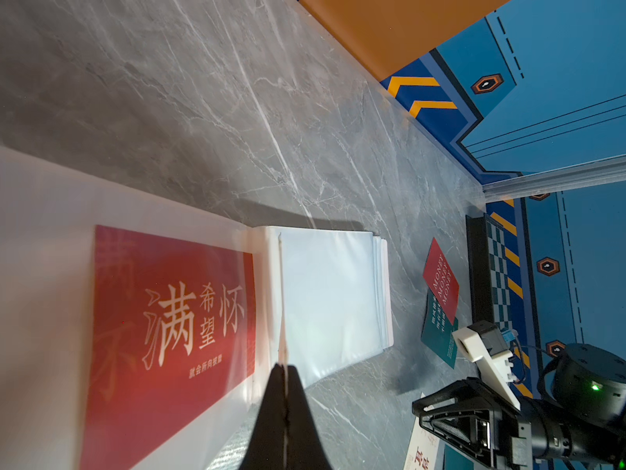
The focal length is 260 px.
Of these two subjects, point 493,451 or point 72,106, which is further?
point 493,451

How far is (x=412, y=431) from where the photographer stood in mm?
415

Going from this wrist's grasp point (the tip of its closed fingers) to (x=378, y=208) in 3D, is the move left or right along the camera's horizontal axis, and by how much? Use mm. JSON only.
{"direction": "right", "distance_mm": 107}

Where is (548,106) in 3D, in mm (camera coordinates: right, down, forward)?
(442, -229, 547)

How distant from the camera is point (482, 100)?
53.4 centimetres

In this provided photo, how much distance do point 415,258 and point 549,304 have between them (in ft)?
1.722

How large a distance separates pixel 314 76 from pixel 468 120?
0.412 m

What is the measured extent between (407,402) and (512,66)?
52.7cm

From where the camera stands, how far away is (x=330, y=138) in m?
0.347

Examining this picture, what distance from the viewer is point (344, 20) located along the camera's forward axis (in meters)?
0.388

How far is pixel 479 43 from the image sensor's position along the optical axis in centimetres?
42.3

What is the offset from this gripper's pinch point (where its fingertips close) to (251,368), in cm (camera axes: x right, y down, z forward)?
(-4.0, 5.1, 11.3)

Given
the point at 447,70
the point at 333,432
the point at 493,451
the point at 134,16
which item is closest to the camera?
the point at 134,16

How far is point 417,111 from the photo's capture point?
56.7cm

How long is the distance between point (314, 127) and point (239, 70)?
0.354 feet

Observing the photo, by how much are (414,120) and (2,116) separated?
59.1 centimetres

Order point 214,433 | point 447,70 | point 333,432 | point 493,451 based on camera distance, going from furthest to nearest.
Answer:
1. point 447,70
2. point 493,451
3. point 333,432
4. point 214,433

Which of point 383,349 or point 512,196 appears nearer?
point 383,349

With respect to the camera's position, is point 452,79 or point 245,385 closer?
point 245,385

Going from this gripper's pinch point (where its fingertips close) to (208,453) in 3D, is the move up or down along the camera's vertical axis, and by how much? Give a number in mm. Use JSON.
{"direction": "down", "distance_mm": 72}

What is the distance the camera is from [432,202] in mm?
553

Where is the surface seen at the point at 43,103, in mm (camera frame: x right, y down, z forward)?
(-172, -78, 149)

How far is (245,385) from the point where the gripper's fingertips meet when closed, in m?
0.124

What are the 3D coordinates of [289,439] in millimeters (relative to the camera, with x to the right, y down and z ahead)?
(-6, 46, 64)

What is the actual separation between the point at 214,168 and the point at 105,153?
0.081 meters

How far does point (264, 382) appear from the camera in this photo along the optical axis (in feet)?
0.706

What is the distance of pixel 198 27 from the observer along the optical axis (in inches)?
9.06
